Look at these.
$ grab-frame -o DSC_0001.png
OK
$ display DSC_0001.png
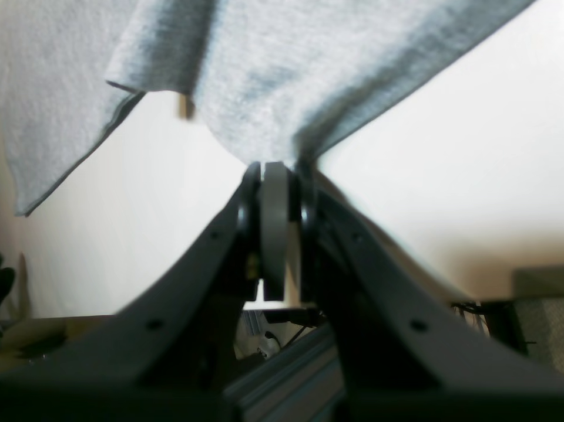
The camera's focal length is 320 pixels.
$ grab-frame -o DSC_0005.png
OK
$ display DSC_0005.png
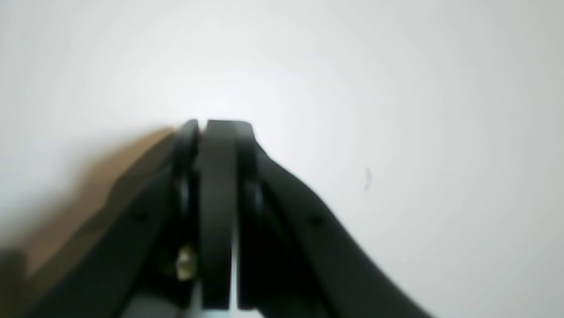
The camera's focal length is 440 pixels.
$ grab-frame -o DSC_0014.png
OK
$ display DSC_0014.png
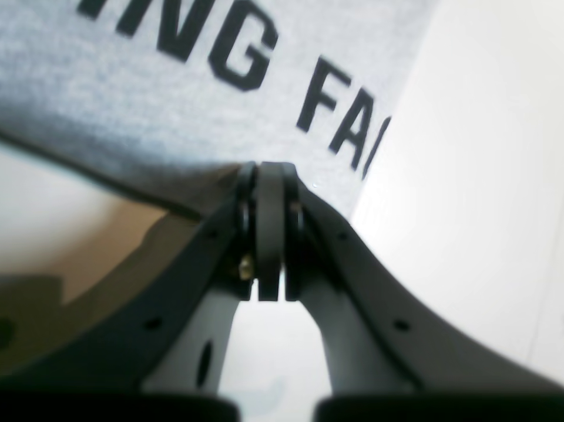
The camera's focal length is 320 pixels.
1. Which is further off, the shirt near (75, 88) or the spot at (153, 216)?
the spot at (153, 216)
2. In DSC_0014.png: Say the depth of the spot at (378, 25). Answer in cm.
16.2 cm
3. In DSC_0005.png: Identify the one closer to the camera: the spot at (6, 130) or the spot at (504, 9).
the spot at (6, 130)
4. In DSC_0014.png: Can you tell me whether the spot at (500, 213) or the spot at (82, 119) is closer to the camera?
the spot at (82, 119)
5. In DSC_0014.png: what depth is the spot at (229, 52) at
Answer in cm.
13.1 cm
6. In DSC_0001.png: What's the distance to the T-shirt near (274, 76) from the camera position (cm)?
12.4 cm
